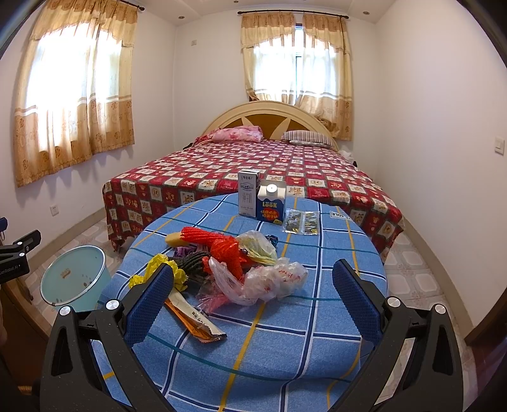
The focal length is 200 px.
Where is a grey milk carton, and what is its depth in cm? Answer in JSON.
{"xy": [270, 198], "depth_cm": 51.6}
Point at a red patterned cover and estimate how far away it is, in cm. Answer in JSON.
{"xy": [138, 196], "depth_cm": 98.2}
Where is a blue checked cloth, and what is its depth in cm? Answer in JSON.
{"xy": [305, 351], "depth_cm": 19.9}
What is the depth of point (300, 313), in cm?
26.1
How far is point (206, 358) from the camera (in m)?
0.190
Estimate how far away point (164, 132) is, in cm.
265.0
